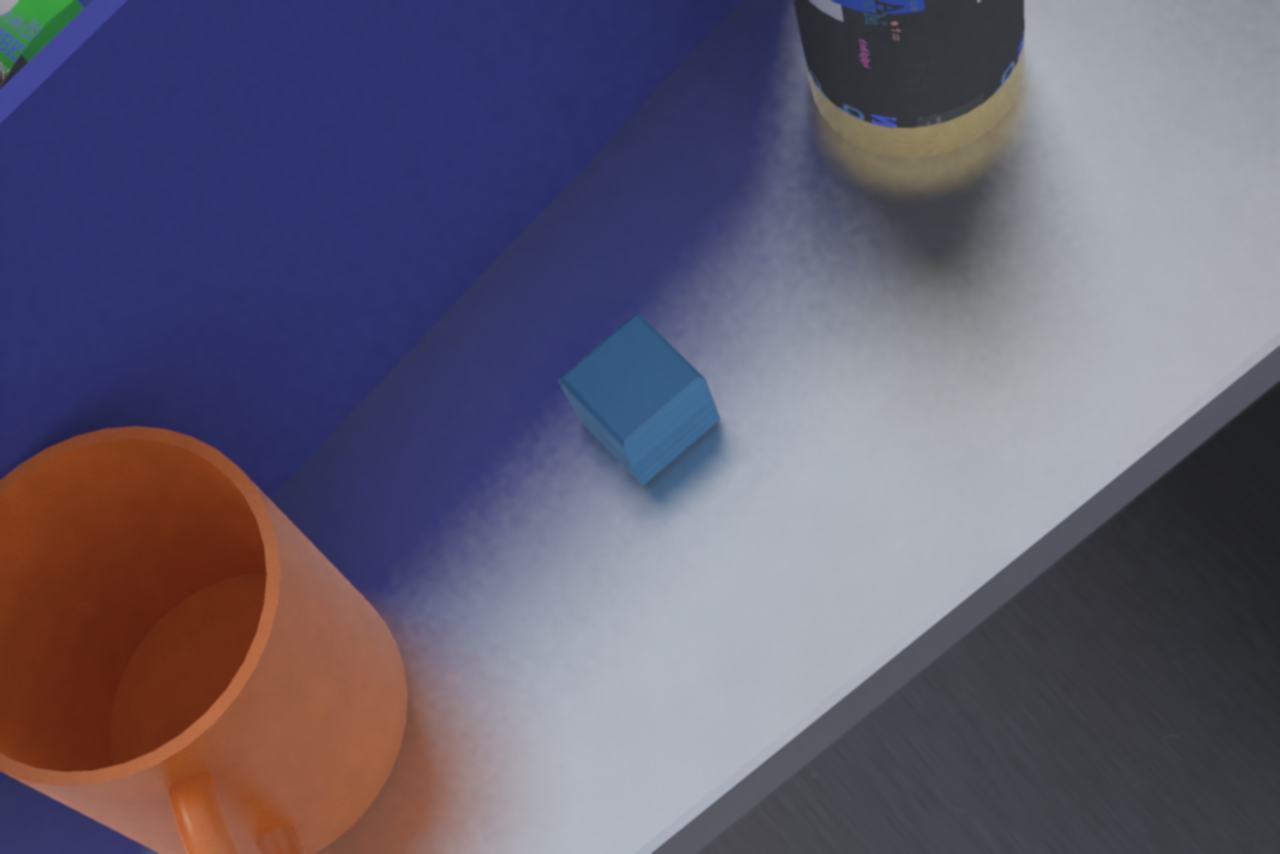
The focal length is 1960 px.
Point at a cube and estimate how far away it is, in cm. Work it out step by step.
Location: (640, 398)
Edge pixels: (597, 346), (685, 449)
Size in pixels = sqrt((685 - 597)**2 + (449 - 346)**2) = 135 px
Physical size ~ 3.6 cm
Distance from the camera = focal length * physical size / size in pixels = 1960 * 3.6 / 135 = 52.3 cm
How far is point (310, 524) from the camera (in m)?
0.523
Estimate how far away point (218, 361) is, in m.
0.476
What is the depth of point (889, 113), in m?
0.515
